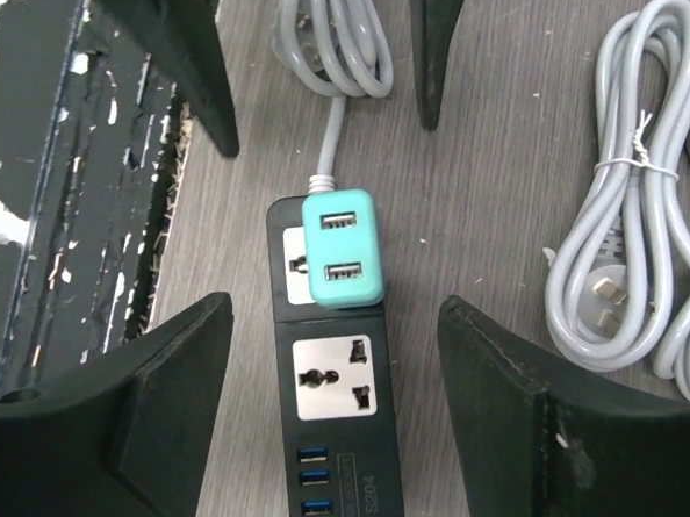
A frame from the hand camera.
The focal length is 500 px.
The gripper's maximum opening is 1cm. Is the teal plug narrow enough to go between the fingers?
1) No 2) Yes
1)
From the teal plug @ (338, 212) to the black power strip @ (331, 342): what is the 3D move in camera-relative left/right, up/down and forward/back?
1) left 0.3cm, then up 5.3cm, then forward 4.0cm 2) left 0.3cm, then down 5.3cm, then forward 4.0cm
2)
Imagine sliding the teal plug @ (338, 212) to where the socket @ (342, 397) is: how far left/right, up/down and forward/back does it go, by the camera's axes?
1) right 0.1cm, then up 7.7cm, then forward 3.8cm 2) right 0.1cm, then down 7.7cm, then forward 3.8cm
2)
The gripper's maximum opening is 1cm. Is the socket too wide to go between the fingers?
1) No 2) Yes
2)
